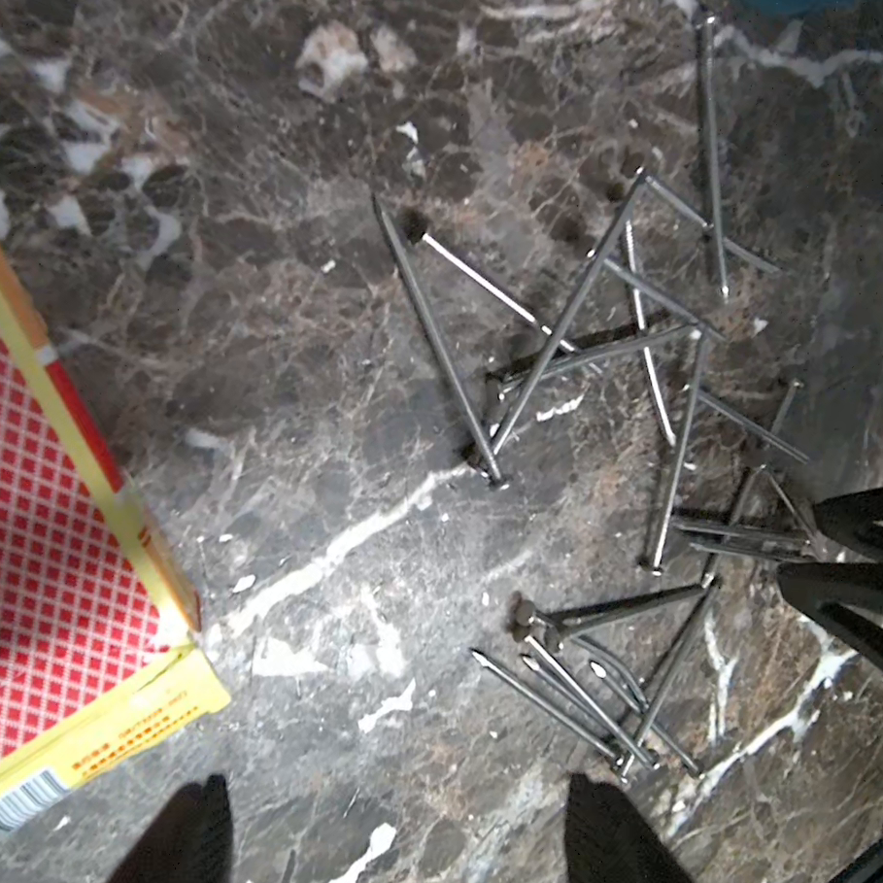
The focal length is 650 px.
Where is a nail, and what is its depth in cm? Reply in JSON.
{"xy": [395, 242], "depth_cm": 15.4}
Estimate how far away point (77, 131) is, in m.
0.123
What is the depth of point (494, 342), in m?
0.174
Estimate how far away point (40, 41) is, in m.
0.118
